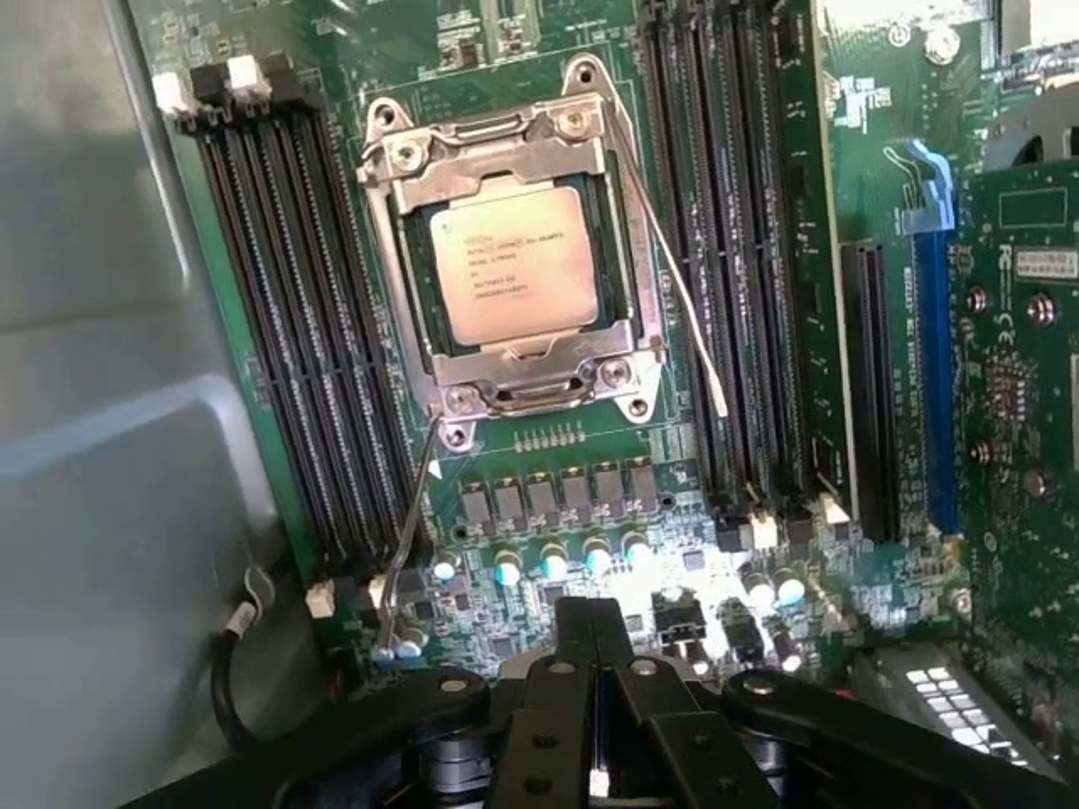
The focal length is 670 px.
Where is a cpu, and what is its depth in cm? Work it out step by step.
Position in the image: (511, 263)
Endpoints: (438, 282), (590, 253)
Span in the image = √((590 − 438)² + (282 − 253)²) = 155 px
True span ≈ 4.3 cm
Depth = focal length × true span / span in the image = 670 × 4.3 / 155 = 18.6 cm
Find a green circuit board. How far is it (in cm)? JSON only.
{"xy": [557, 466], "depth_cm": 20.8}
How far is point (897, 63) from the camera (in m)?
0.175
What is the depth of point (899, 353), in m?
0.195
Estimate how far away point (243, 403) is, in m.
0.208
